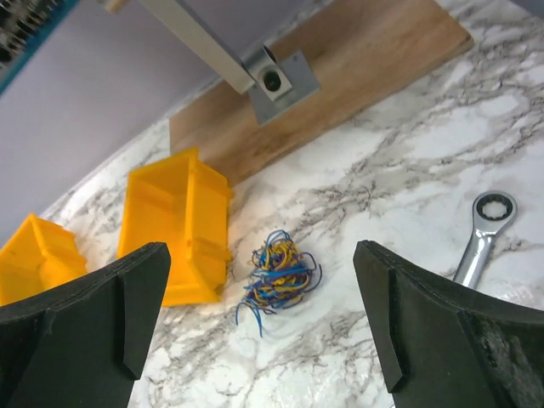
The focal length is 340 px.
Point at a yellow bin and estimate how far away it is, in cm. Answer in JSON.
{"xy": [178, 197], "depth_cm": 48.3}
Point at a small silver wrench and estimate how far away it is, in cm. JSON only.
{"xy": [486, 227], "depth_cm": 28.1}
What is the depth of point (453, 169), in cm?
32.4
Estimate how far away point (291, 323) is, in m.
0.346
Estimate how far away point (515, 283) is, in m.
0.262
